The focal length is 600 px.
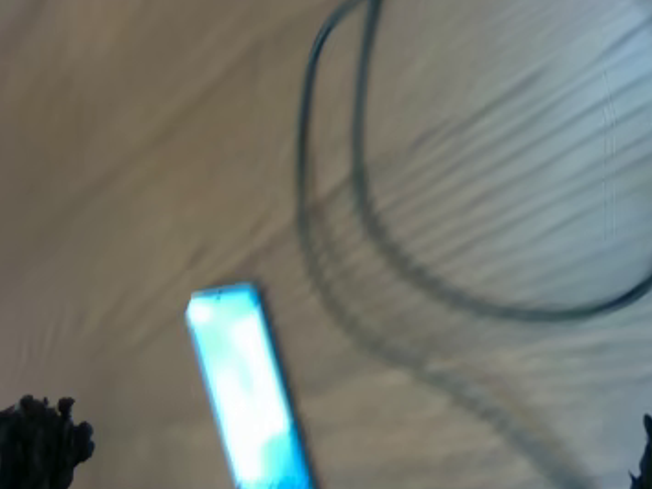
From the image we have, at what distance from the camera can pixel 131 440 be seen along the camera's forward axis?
21.55 inches

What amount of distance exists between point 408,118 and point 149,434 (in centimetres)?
36.9

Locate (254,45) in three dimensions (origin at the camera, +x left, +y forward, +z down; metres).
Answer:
(0.044, 0.370, -0.125)

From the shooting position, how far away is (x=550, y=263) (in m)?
0.286

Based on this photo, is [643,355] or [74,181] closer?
[643,355]

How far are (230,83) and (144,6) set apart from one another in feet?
0.328

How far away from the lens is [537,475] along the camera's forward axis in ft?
1.030

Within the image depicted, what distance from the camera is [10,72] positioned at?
0.551 m

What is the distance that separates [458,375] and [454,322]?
3.1cm

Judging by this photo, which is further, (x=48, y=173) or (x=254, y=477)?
(x=48, y=173)

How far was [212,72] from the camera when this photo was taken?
397 mm

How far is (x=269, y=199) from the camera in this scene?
389mm

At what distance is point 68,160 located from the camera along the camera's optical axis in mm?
521

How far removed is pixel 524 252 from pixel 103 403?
42.9 cm

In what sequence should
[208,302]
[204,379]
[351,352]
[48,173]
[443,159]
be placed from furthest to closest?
[48,173] > [204,379] > [208,302] > [351,352] > [443,159]

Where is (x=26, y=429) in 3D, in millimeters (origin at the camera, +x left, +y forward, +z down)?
(41, 86, 26)

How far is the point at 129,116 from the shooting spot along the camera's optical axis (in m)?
0.459

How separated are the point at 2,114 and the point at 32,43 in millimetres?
90

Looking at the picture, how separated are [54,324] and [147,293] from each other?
161 millimetres

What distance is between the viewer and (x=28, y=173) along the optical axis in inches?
22.27

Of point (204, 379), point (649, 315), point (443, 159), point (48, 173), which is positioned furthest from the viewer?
point (48, 173)

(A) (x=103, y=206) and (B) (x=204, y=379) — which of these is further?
(A) (x=103, y=206)

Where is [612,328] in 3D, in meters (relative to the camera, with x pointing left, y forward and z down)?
(-0.135, 0.275, 0.039)
